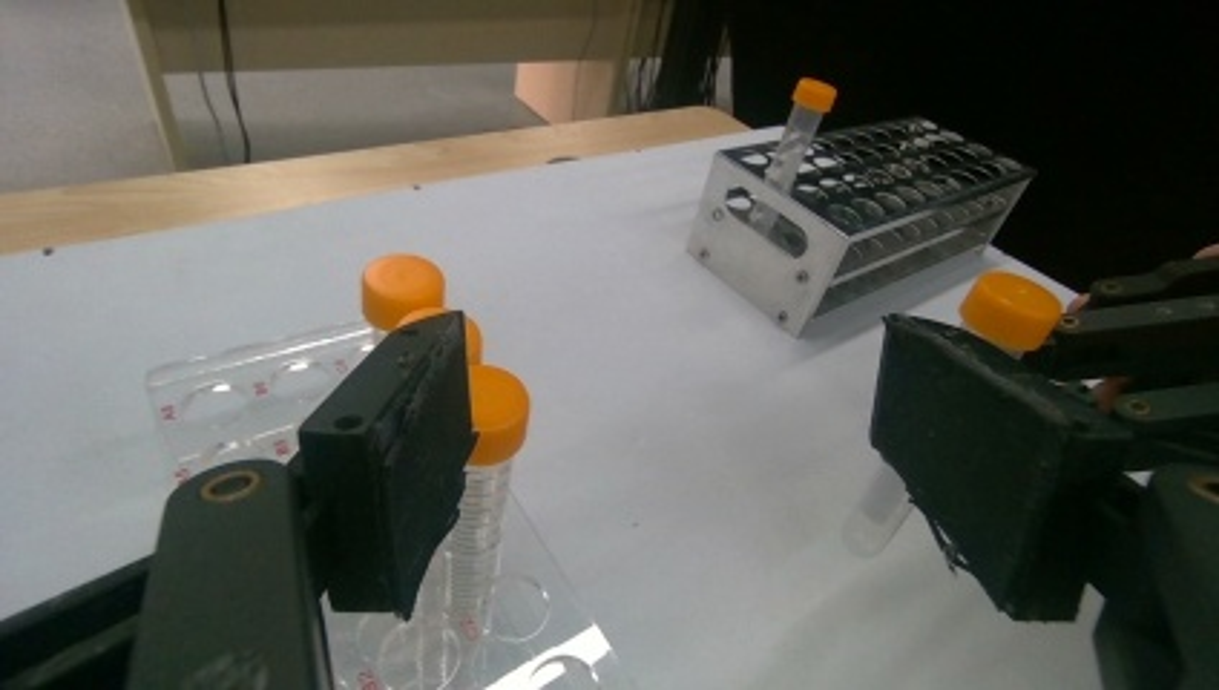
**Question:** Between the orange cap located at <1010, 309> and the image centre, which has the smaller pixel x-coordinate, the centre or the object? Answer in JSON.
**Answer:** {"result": "the centre"}

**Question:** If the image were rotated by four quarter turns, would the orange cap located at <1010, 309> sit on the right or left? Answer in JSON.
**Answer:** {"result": "right"}

